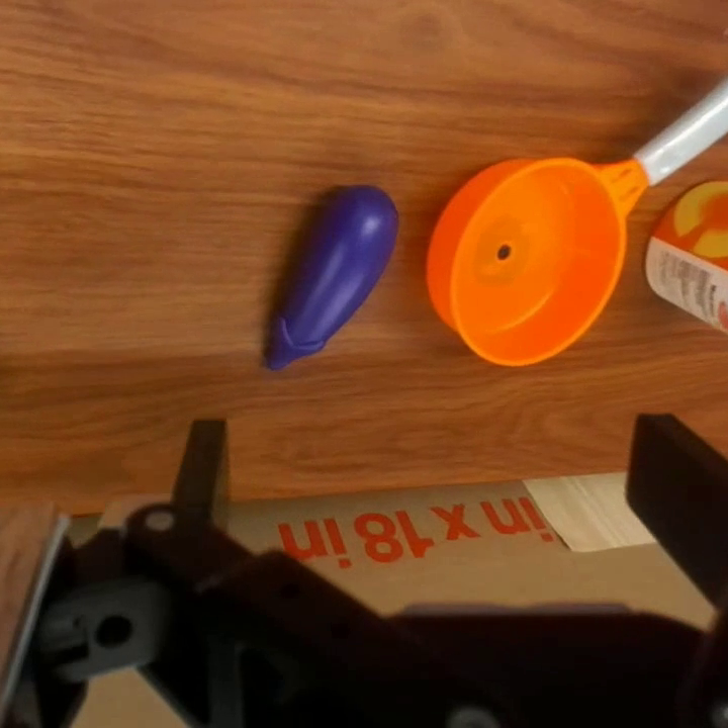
Query: What's the distance from my viewpoint to the purple eggplant at (340, 269), in millimeters? Just the number.
Result: 281
Query: What's the distance from my viewpoint to the tabletop at (77, 202), in millimeters? Just the number.
Result: 272
Query: the purple eggplant at (340, 269), width
[millimeters] Just the number.
Result: 29
Query: what length is the purple eggplant at (340, 269)
[millimeters] Just the number.
Result: 73
